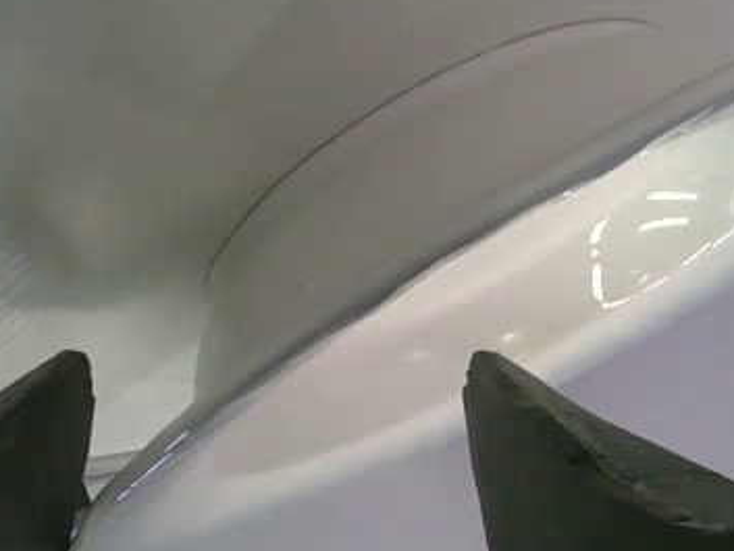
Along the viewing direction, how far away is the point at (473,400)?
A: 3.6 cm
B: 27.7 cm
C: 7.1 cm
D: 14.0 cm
D: 14.0 cm
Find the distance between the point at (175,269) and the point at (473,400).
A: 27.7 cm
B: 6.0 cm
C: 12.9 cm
B: 6.0 cm
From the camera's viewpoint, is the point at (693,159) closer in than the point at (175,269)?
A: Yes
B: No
B: No
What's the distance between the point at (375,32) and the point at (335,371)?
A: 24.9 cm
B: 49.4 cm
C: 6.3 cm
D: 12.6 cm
D: 12.6 cm
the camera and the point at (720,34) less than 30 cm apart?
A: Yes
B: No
A: Yes
